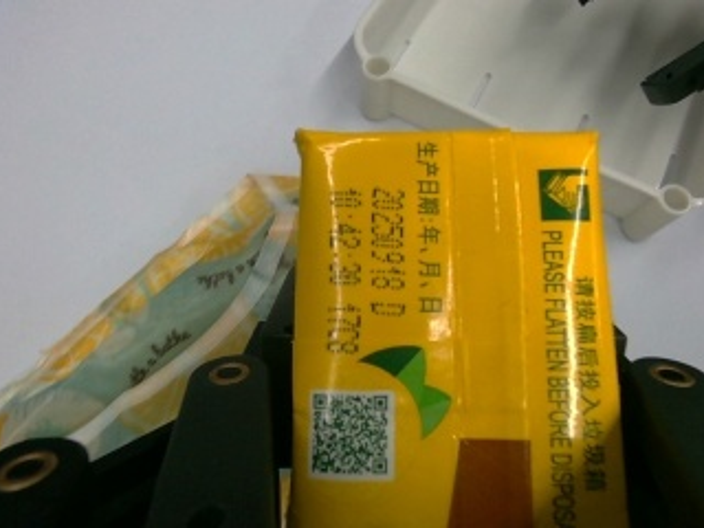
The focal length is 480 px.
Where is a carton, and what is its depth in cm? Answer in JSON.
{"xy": [449, 306], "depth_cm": 7.0}
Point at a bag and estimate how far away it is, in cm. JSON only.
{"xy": [126, 324], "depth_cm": 17.0}
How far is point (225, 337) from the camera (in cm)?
16.8
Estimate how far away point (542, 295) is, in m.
0.07
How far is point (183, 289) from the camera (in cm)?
17.5
